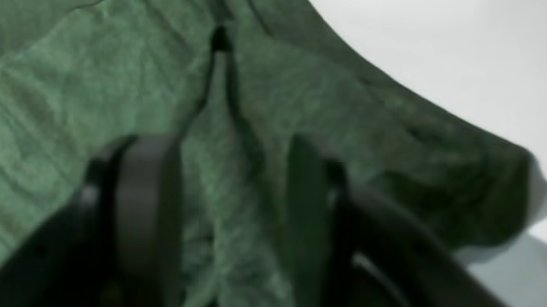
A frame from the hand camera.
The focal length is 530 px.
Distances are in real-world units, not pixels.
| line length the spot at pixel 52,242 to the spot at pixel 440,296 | 57 mm |
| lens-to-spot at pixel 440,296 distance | 68 mm |
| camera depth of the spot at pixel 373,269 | 80 mm |
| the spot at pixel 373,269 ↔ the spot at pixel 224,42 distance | 144 mm |
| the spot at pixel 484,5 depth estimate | 159 mm |
